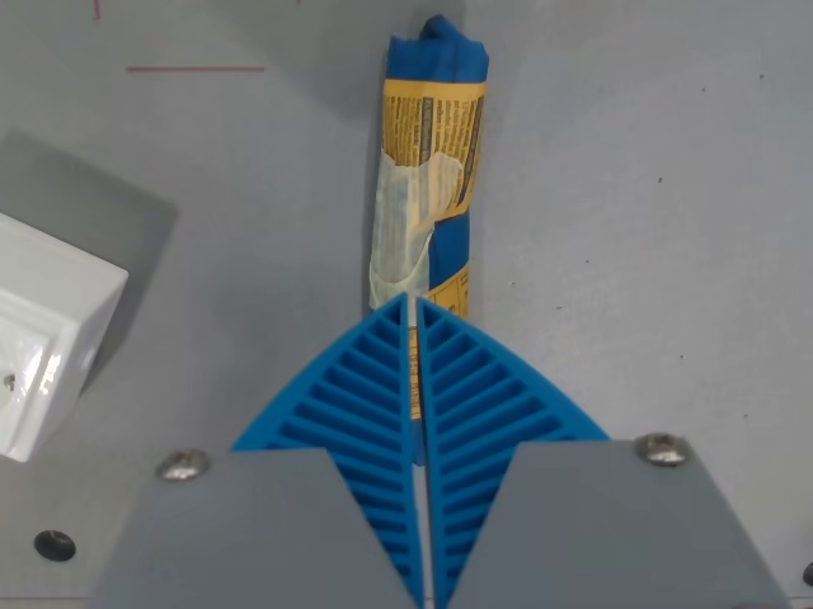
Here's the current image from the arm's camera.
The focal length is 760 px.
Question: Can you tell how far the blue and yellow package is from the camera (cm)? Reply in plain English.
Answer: The z-distance from the camera to the blue and yellow package is 22.7 centimetres.

